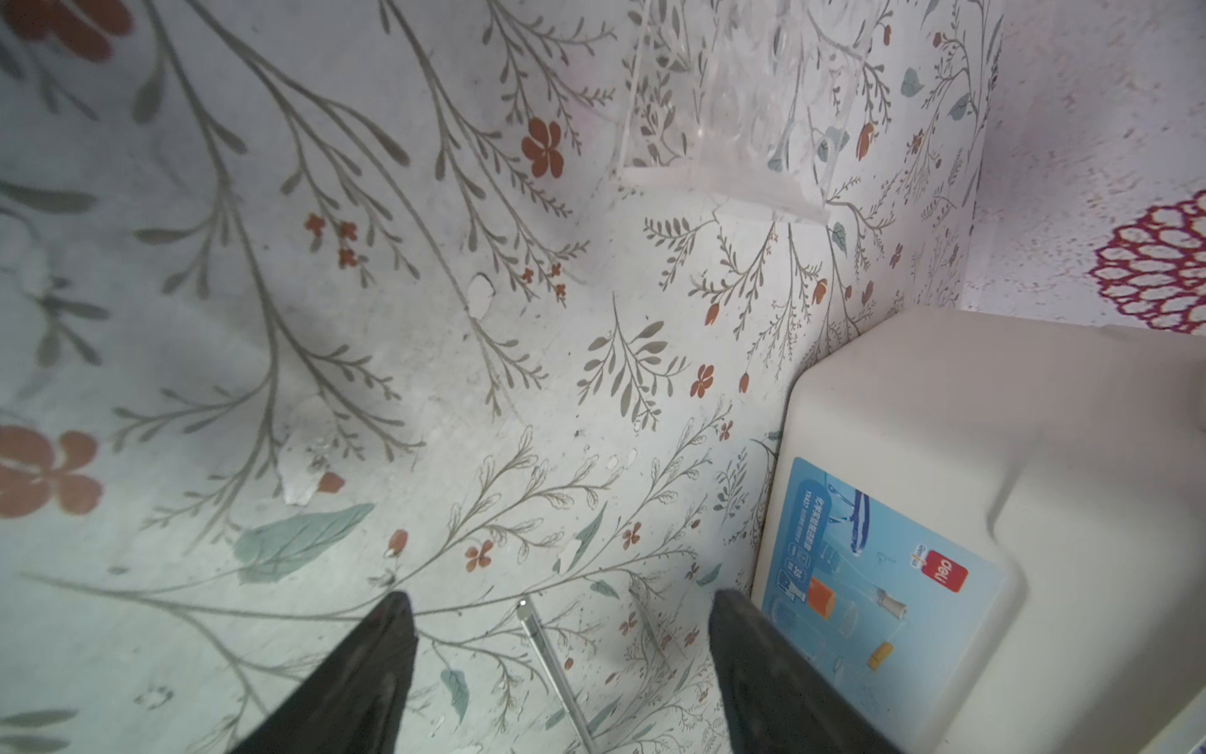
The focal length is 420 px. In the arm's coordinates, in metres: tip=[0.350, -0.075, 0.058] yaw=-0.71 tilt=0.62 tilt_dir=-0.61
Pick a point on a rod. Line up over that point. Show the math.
Rod: pixel (554, 666)
Going straight down, the gripper lands at: (460, 479)
Offset right in the picture ~ 0.037 m
Offset up in the picture ~ -0.121 m
Picture right, in the arm's axes = (cos(yaw), sin(yaw)) = (cos(-0.71), sin(-0.71)) = (0.758, -0.652)
Picture up, in the arm's axes = (-sin(yaw), cos(yaw)) = (0.652, 0.758)
Move = offset right * picture right + offset up * picture up = 0.037 * (0.758, -0.652) + (-0.121) * (0.652, 0.758) = (-0.051, -0.116) m
Goal = tip + move = (0.350, -0.075) + (-0.051, -0.116) = (0.299, -0.191) m
Distance to move = sqrt((-0.051)**2 + (-0.116)**2) = 0.127 m
Lined up to begin with (within 0.02 m)? 0.127 >= 0.02, so no
